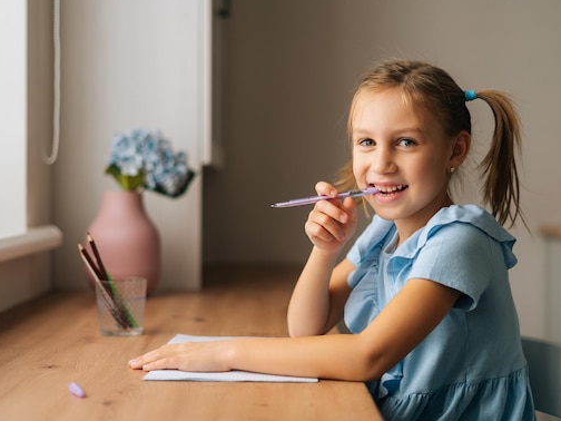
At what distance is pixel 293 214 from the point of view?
102 inches

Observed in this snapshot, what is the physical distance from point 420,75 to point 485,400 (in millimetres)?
467

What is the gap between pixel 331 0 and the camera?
8.48ft

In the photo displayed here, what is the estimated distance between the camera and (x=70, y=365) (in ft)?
3.62

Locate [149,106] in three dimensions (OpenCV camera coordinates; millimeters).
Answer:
(-309, -246, 1900)

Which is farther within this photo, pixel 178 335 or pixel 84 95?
pixel 84 95

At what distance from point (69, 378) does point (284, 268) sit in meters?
1.44

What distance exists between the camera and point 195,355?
1.03 m

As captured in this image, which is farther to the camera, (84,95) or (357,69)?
(357,69)

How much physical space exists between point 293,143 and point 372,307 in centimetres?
138

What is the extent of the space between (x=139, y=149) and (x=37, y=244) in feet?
0.95

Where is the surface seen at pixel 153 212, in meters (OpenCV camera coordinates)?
(-0.31, 0.00, 1.94)

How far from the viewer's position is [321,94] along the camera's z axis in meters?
2.60

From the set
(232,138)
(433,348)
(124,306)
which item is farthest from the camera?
(232,138)

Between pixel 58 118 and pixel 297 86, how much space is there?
0.94 m

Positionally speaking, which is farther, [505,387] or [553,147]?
[553,147]

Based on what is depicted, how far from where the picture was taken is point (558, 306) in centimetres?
259

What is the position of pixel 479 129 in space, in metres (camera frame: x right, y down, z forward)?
(0.61, -0.25, 2.44)

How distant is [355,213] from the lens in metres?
1.17

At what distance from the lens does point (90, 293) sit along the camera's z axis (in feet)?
5.96

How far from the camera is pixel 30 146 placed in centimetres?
171

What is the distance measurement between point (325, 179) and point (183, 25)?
34.3 inches

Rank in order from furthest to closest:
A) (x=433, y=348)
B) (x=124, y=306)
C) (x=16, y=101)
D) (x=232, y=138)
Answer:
(x=232, y=138) > (x=16, y=101) > (x=124, y=306) > (x=433, y=348)
